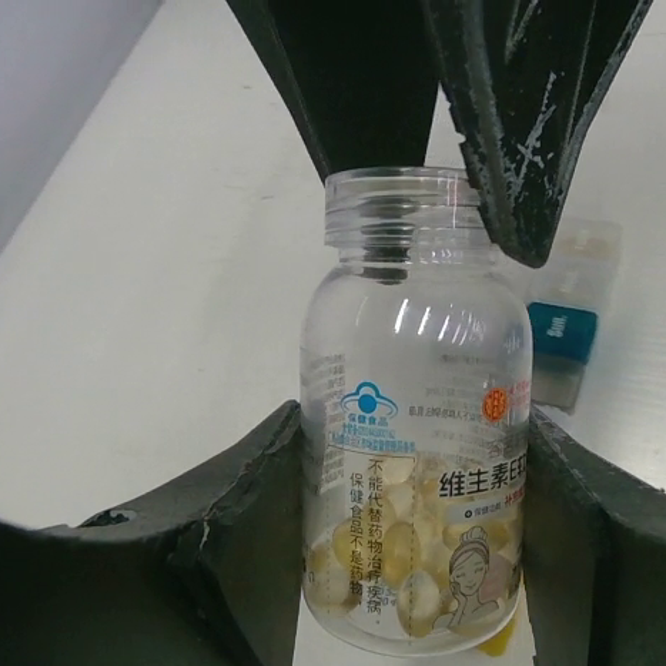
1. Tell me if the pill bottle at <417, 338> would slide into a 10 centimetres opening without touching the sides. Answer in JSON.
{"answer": true}
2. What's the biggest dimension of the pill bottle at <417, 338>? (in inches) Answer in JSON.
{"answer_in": 3.7}
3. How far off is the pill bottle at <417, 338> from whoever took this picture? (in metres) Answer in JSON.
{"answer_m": 0.101}
